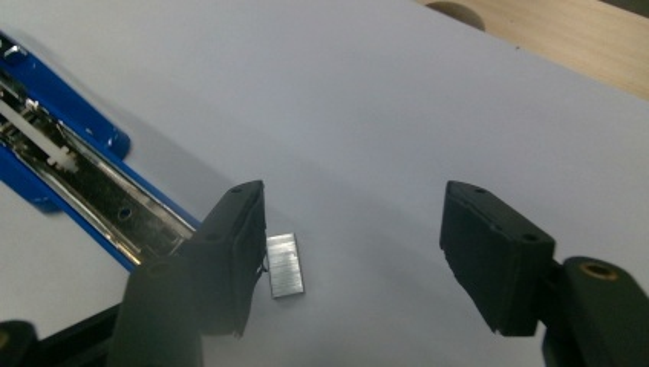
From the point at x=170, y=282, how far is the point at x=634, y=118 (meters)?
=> Approx. 0.219 m.
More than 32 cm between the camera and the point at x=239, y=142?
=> No.
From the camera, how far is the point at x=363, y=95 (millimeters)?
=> Approx. 176 mm.
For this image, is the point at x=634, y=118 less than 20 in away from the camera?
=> Yes.
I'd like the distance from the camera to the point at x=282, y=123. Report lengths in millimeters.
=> Approx. 169 mm.
